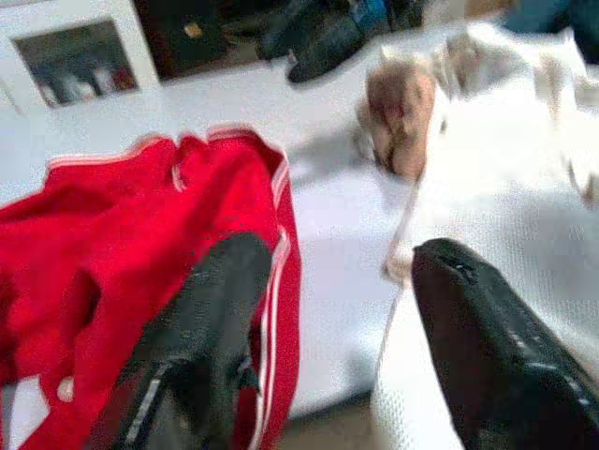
**Which one is closer up, the point at (462, 63) or the point at (500, 241)?**
The point at (500, 241)

**Estimate, in the real 3D scene, the distance from the point at (534, 115) to the point at (277, 46). Round it.**
Approximately 8 inches

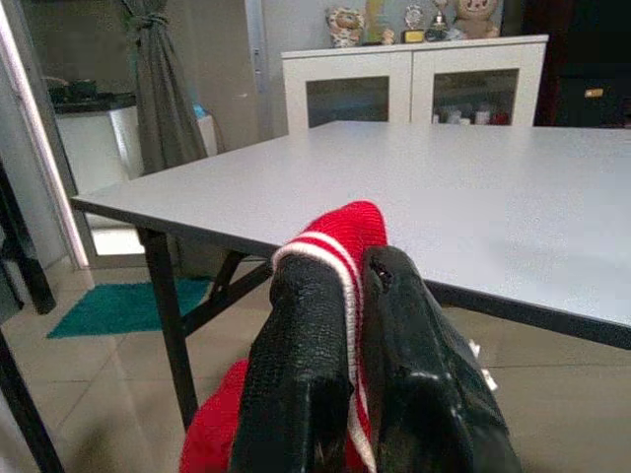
**Which one is closer up, the point at (410, 48) or the point at (560, 296)?**
The point at (560, 296)

**Estimate, in the real 3D scene, the distance from the point at (466, 233) to the point at (411, 68). Round it.**
Approximately 38 inches

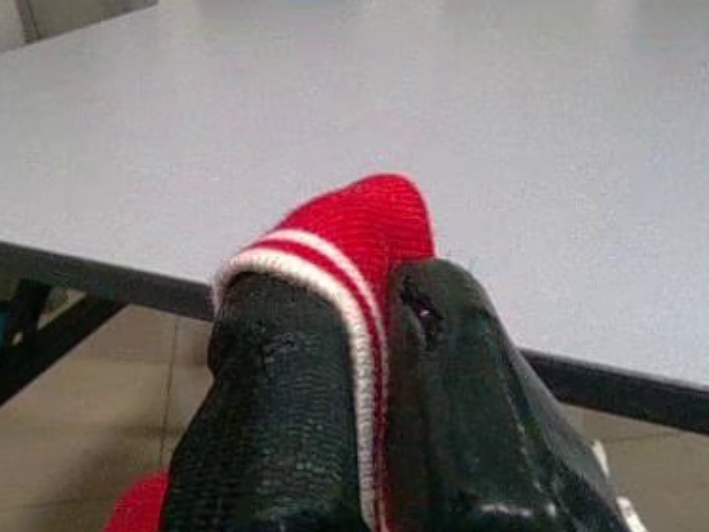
**Estimate, in the real 3D scene, the distance from the point at (383, 189) to the point at (248, 396). Round it.**
Approximately 2 inches

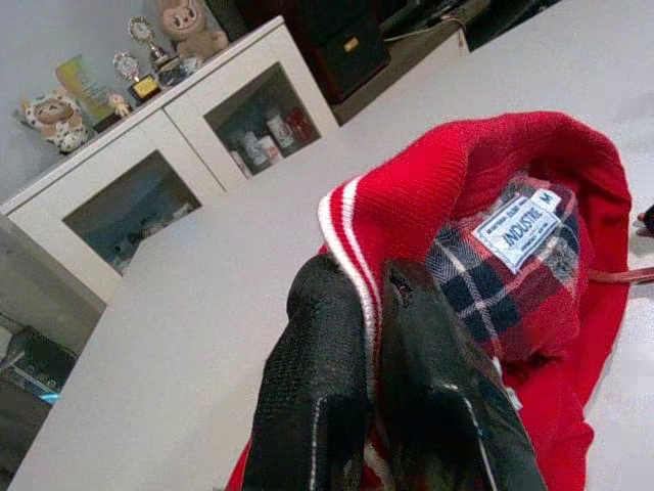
**Estimate, in the real 3D scene, the distance from the point at (172, 219) to the point at (401, 328). Round it.**
Approximately 44 inches

